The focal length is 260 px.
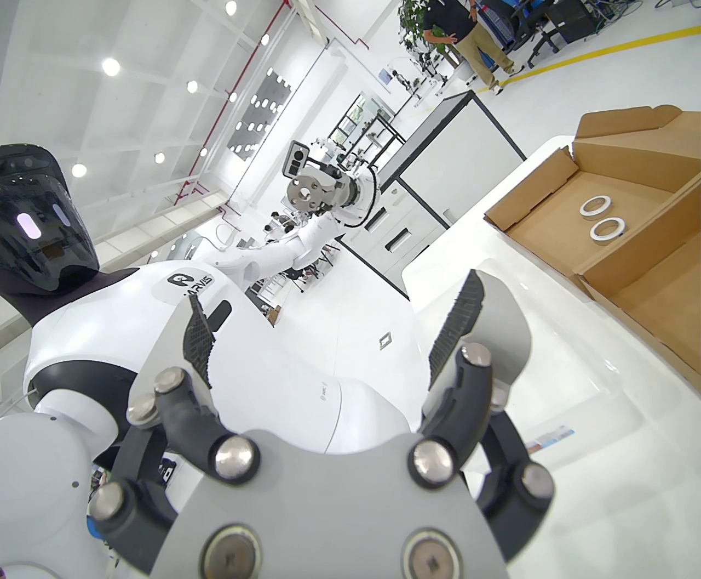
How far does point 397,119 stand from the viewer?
524.9 cm

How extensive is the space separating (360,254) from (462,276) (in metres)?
0.545

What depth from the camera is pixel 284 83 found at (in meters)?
5.264

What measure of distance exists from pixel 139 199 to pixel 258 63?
3.455m

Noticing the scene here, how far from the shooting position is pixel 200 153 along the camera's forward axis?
217.95 inches

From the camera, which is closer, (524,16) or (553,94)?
(553,94)

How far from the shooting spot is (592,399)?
294 millimetres

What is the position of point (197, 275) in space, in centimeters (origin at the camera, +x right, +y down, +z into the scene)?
(-21.5, -1.2, 41.8)

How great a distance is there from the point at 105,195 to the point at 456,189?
5.370m

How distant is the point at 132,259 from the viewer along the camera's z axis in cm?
467.2

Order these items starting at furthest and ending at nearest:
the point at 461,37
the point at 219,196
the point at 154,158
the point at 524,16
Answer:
the point at 219,196, the point at 154,158, the point at 461,37, the point at 524,16

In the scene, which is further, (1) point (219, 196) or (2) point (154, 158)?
(1) point (219, 196)

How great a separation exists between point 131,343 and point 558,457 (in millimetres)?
533

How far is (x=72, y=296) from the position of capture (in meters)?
0.373

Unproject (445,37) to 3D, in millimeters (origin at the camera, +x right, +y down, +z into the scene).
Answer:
(1569, -3417, 3381)

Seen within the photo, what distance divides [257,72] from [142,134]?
8.293 ft

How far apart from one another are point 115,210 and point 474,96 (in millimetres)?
5649

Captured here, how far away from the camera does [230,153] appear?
5.714 m

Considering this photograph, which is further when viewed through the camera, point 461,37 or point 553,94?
point 461,37

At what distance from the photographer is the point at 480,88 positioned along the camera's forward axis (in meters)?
4.099

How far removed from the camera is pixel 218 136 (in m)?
5.463

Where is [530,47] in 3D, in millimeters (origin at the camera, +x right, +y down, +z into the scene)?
(2703, -3220, 3192)

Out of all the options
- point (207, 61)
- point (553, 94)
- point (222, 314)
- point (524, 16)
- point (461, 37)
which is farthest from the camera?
point (207, 61)
